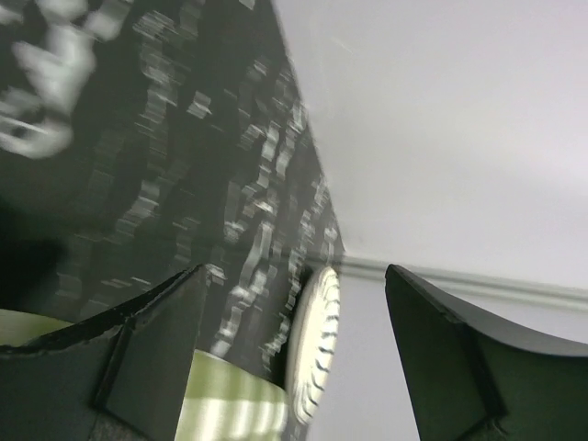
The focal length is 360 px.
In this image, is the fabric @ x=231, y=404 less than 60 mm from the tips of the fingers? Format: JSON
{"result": false}
